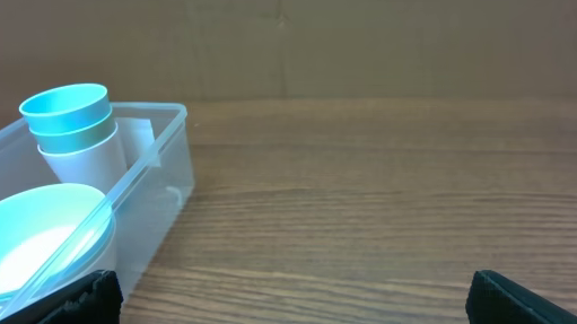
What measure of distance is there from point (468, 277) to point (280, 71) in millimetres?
428

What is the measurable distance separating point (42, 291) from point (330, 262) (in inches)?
8.40

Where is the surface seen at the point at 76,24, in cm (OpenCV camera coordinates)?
(-36.2, -23.5, 61.8)

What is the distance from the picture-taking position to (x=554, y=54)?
53.7 cm

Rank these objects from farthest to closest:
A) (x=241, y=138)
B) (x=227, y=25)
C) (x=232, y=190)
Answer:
(x=227, y=25)
(x=241, y=138)
(x=232, y=190)

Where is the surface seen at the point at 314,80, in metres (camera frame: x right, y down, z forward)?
(0.044, -0.136, 0.612)

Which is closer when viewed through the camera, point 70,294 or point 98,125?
point 70,294

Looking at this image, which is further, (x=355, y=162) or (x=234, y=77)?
(x=234, y=77)

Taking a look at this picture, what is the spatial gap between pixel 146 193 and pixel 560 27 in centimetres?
59.4

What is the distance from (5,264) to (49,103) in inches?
6.24

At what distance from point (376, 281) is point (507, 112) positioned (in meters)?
0.38

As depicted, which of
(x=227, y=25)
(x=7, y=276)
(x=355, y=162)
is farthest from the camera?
(x=227, y=25)

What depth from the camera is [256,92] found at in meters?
0.64

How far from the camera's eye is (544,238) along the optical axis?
0.33 meters

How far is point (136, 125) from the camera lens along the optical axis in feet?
1.36

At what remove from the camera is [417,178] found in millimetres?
416

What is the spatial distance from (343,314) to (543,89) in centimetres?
51.0

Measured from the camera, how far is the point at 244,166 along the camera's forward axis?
18.38 inches

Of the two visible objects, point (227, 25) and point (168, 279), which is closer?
point (168, 279)

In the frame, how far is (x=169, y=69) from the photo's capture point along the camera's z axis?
2.097 ft

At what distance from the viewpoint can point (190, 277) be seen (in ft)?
1.06

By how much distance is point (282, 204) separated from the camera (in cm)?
39.8

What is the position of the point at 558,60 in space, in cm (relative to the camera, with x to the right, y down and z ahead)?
(40.5, -15.2, 54.1)
